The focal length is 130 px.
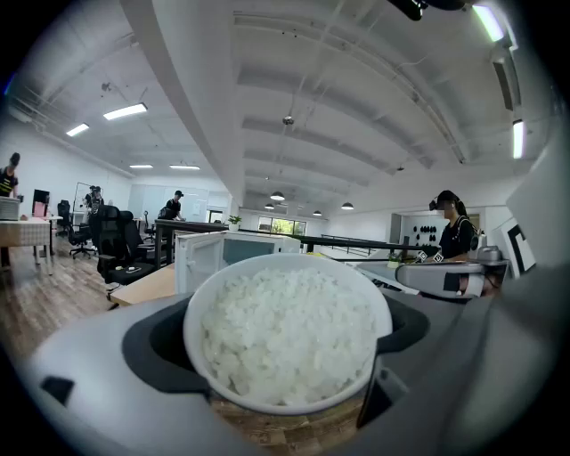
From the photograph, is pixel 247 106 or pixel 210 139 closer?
pixel 210 139

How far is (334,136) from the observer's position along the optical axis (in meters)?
3.135

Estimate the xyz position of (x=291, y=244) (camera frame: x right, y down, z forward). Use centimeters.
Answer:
(3.1, 8.6, 73.6)

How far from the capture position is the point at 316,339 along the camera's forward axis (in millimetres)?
62

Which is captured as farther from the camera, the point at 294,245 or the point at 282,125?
the point at 282,125

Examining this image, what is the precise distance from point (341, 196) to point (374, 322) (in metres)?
6.848

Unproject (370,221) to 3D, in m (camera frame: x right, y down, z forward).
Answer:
(3.746, -0.341, 5.428)

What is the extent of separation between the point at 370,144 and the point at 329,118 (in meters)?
1.574

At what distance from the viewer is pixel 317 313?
7.3 cm

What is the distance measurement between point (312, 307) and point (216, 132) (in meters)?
2.572

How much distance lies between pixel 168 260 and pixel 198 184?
14.353ft

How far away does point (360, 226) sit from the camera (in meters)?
5.768

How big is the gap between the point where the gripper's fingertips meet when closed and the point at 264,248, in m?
0.869

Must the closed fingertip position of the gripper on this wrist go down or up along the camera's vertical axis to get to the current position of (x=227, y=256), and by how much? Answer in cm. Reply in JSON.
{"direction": "down", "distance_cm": 14.5}

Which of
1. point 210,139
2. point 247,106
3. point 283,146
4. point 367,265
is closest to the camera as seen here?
point 367,265

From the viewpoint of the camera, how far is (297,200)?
20.820 feet

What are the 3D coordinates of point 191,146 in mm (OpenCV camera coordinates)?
(-2739, -2405, 3074)

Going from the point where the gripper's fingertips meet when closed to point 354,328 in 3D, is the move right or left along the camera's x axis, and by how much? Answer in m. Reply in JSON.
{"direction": "right", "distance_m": 0.033}

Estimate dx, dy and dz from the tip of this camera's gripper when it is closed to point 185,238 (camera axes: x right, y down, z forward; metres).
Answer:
(-0.279, -0.028, 0.203)

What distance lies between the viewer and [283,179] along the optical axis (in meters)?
5.264

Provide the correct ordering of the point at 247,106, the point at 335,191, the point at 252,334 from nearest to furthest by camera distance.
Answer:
the point at 252,334, the point at 247,106, the point at 335,191

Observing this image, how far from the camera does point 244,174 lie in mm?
4990

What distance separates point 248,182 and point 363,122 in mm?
4678

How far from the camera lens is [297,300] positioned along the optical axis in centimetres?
8.0

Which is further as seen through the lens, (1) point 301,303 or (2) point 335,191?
(2) point 335,191

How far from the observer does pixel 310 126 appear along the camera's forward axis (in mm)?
2857

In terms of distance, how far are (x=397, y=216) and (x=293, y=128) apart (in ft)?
18.024
